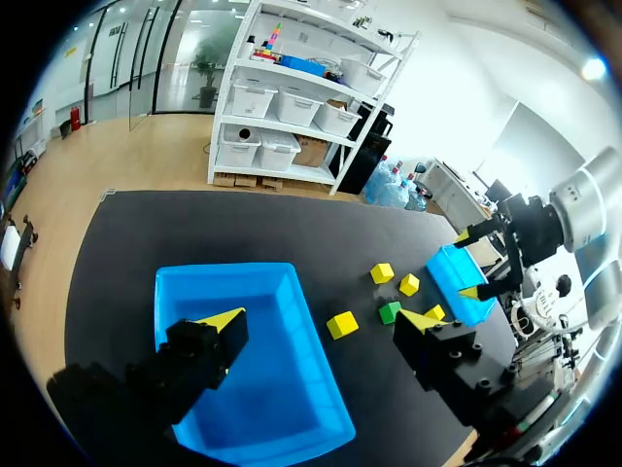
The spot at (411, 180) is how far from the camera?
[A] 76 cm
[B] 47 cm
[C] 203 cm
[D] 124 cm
C

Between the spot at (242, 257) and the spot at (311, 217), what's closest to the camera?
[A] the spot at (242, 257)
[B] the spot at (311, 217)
A

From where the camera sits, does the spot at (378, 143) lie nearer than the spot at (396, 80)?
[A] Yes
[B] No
B

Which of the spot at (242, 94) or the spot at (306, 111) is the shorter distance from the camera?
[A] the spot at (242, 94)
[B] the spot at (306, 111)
A

